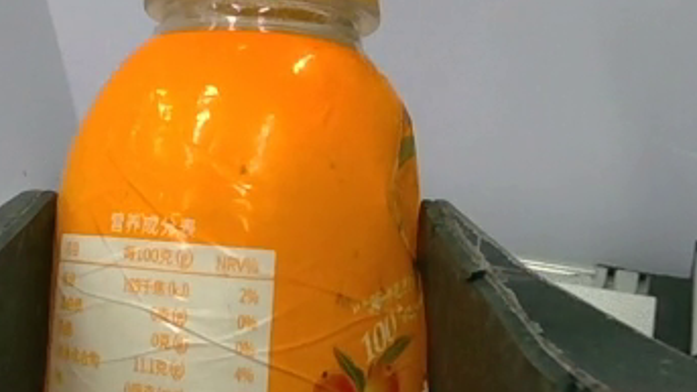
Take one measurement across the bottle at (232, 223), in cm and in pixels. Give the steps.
Real size ~ 5.3 cm
Endpoints: (57, 223), (417, 223)
Apparent size = 417 - 57 = 360 px
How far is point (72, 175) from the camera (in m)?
0.13
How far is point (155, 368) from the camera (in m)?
0.12
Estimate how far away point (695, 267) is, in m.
0.85
